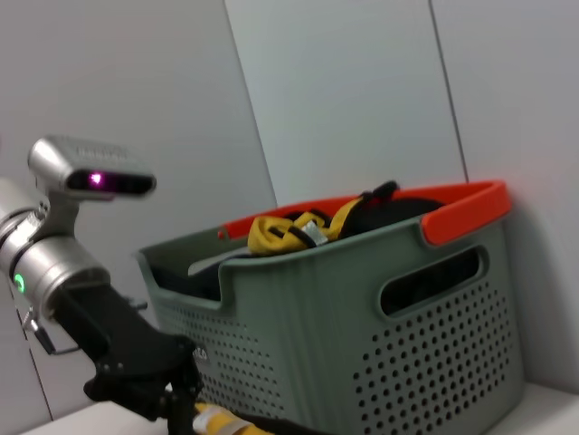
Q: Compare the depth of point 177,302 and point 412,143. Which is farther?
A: Point 412,143
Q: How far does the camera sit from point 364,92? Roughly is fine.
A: Approx. 609 millimeters
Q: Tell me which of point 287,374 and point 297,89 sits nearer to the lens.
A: Point 287,374
